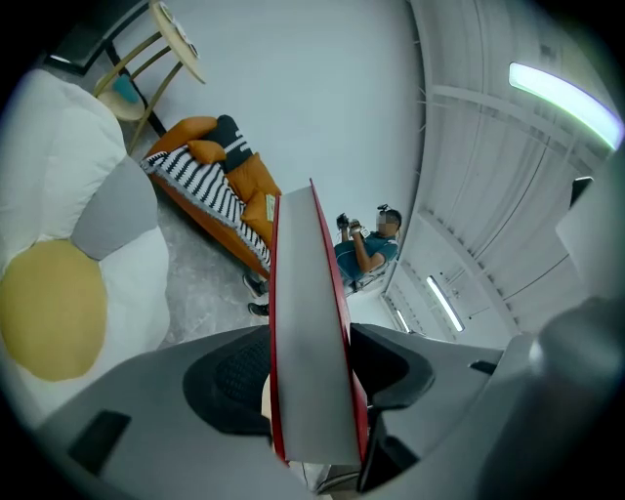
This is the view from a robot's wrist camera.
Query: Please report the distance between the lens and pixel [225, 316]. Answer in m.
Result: 0.928 metres
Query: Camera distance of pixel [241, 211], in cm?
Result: 112.1 centimetres
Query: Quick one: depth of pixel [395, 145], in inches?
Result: 61.4 inches
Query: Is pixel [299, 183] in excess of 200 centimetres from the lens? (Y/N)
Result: N
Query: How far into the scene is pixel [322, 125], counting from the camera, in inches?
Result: 47.4 inches
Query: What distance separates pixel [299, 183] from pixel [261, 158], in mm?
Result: 505 millimetres
